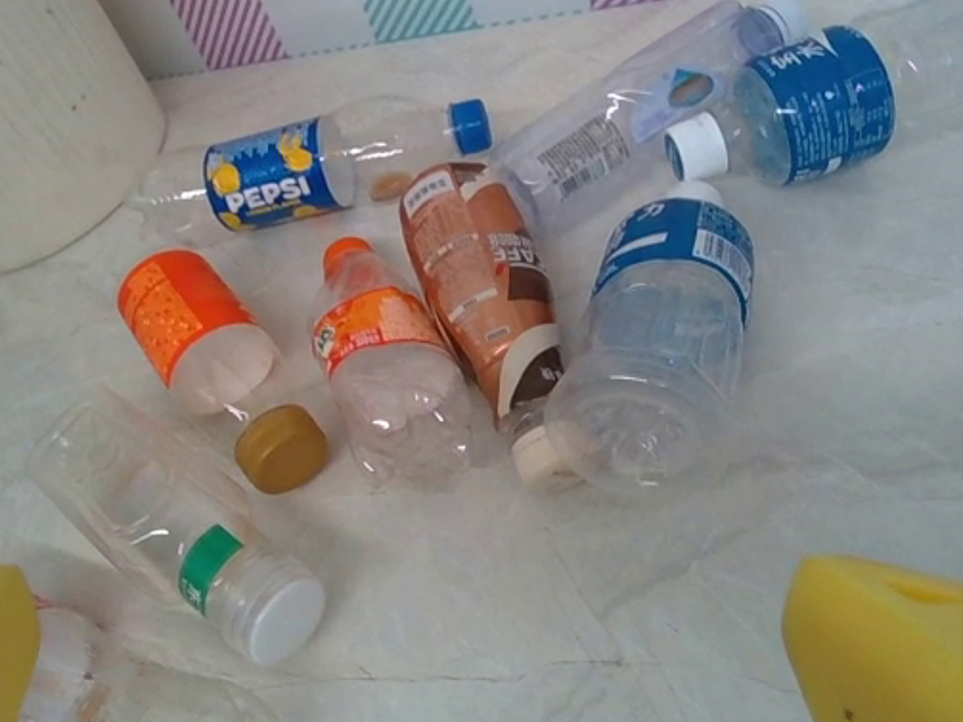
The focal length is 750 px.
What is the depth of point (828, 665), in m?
0.09
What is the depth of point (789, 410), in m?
0.30
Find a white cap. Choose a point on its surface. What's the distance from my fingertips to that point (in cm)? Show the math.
Where the fingertips would meet: at (407, 600), depth ≈ 9.3 cm
White cap: at (695, 142), depth ≈ 35.4 cm
Ahead = object depth - fingertip depth = 35.4 - 9.3 = 26.1 cm
Right of the fingertips ≈ 14.1 cm
Down from the fingertips ≈ -11.7 cm
Straight-line distance = sqrt(ahead^2 + right^2 + down^2) = sqrt(26.1^2 + 14.1^2 + (-11.7)^2) = 31.9 cm
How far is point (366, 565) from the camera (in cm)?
32.7
